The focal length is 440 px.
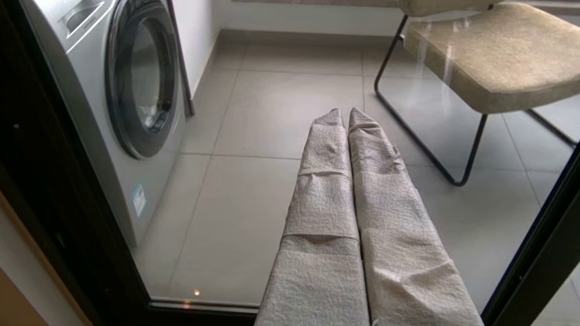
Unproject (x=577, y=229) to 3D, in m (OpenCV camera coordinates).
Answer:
(0.474, 0.111, 0.710)

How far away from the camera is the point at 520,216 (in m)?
1.365

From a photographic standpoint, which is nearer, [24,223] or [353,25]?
[24,223]

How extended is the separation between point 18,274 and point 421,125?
131.9 centimetres

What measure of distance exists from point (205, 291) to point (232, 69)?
0.968 metres

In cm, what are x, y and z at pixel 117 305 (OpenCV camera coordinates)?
(-39.7, 33.5, 106.4)

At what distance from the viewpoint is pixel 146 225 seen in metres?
1.312

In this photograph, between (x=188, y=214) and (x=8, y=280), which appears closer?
(x=8, y=280)

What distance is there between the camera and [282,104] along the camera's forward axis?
1717 millimetres

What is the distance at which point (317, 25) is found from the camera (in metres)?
1.919

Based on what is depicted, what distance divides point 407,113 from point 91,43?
1140 millimetres

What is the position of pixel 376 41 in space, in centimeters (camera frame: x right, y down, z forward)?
(38.6, -53.4, 193.9)

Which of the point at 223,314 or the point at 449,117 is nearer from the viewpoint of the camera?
the point at 223,314

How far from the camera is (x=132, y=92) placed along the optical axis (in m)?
1.118

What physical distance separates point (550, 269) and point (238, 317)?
0.682 meters

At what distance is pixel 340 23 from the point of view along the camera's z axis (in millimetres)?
1901

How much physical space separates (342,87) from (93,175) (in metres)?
1.140

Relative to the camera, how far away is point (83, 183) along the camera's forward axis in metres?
0.823

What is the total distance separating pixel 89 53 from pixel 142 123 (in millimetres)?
264

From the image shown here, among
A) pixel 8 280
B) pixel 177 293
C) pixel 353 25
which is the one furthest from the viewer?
pixel 353 25

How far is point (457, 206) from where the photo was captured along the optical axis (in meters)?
1.398

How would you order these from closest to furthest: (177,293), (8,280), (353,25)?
1. (8,280)
2. (177,293)
3. (353,25)

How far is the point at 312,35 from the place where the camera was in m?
1.952
